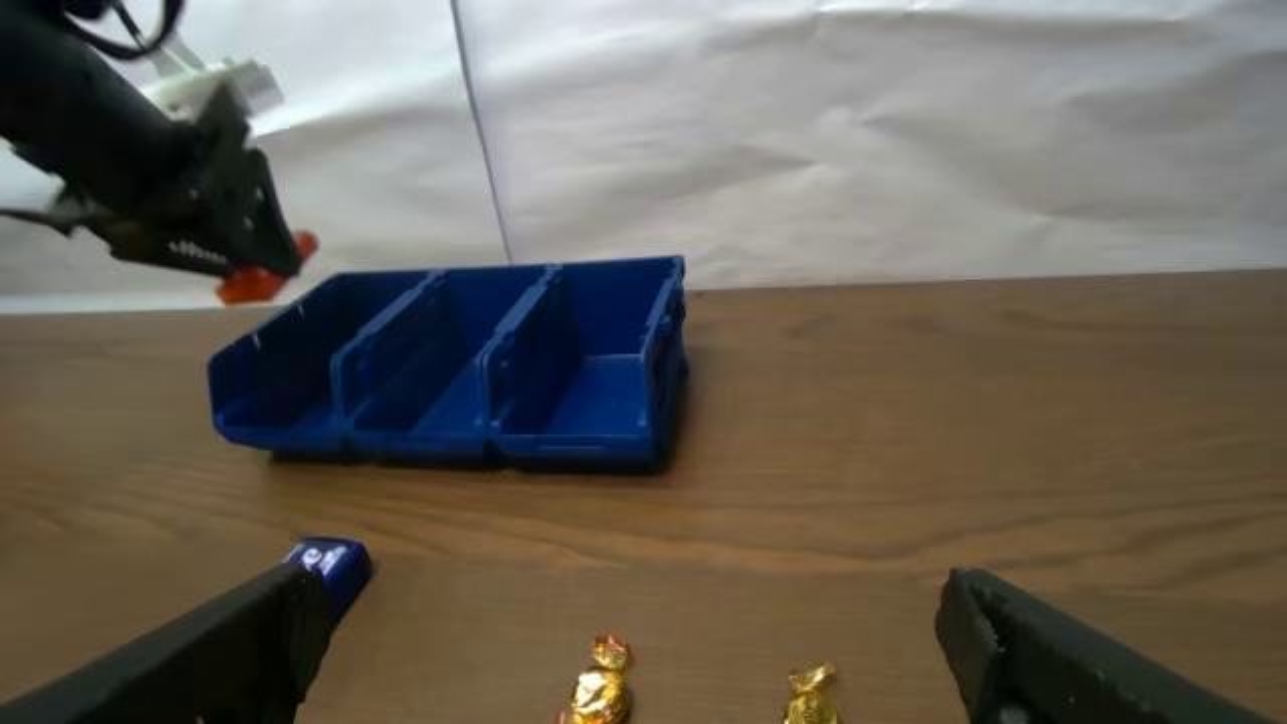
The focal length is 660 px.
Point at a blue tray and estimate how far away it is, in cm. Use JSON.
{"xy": [493, 363], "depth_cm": 38.9}
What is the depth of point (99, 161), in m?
0.314
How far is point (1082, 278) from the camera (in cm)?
53.8
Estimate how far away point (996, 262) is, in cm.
54.6
